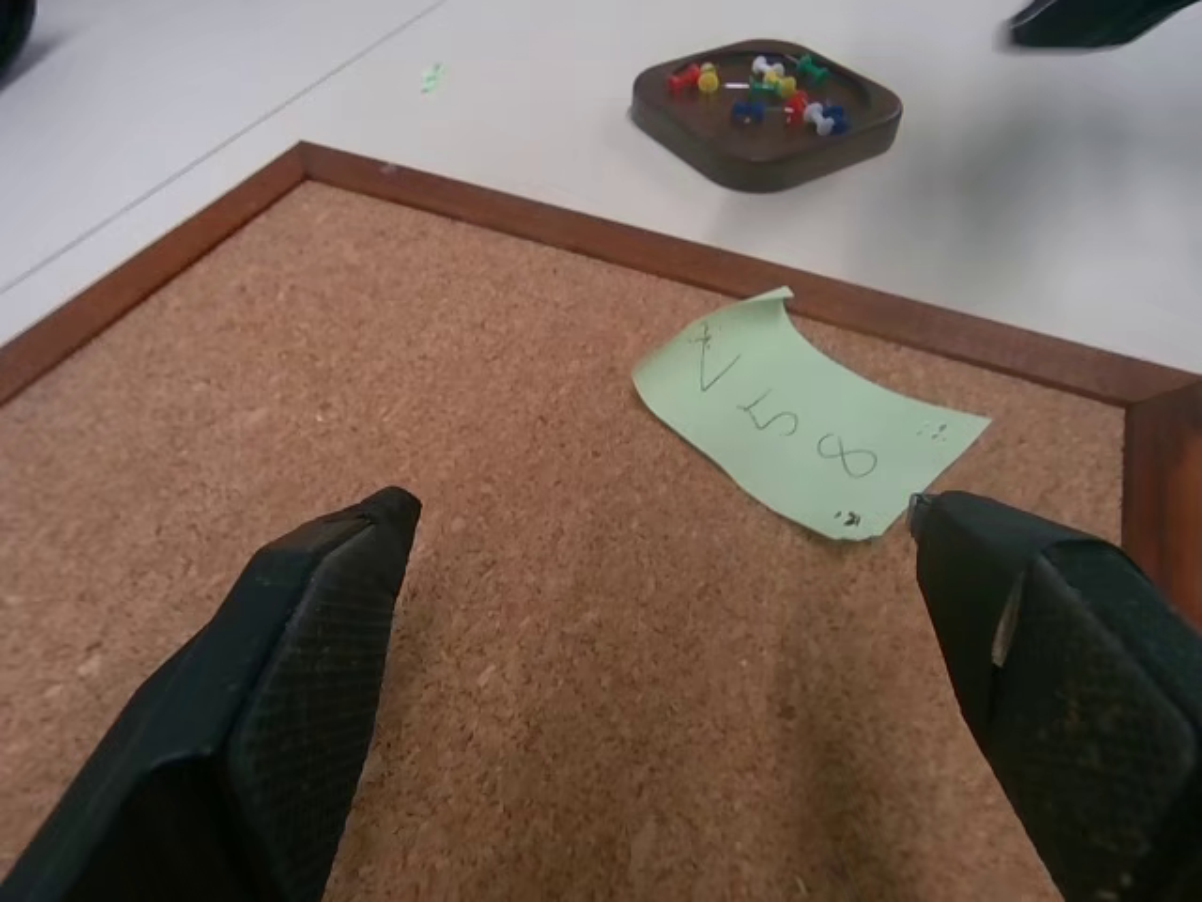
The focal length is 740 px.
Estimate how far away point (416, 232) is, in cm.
23.4
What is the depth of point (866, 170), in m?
0.281
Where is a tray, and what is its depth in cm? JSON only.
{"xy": [767, 149], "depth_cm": 26.7}
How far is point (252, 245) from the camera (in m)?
0.230
